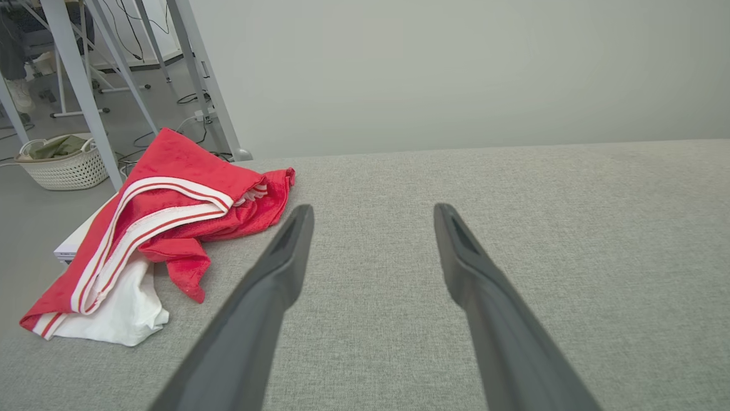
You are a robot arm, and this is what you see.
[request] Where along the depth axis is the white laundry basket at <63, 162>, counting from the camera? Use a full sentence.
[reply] The white laundry basket at <63, 162> lies at roughly 40.4 inches from the camera.
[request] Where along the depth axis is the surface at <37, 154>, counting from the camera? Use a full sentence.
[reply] The surface at <37, 154> lies at roughly 42.3 inches from the camera.
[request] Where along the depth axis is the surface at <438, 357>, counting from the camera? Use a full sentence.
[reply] The surface at <438, 357> lies at roughly 8.6 inches from the camera.
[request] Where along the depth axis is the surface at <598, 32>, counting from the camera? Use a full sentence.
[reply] The surface at <598, 32> lies at roughly 20.0 inches from the camera.
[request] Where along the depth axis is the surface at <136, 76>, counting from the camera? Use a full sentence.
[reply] The surface at <136, 76> lies at roughly 91.0 inches from the camera.
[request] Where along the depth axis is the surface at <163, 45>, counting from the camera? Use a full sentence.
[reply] The surface at <163, 45> lies at roughly 91.5 inches from the camera.
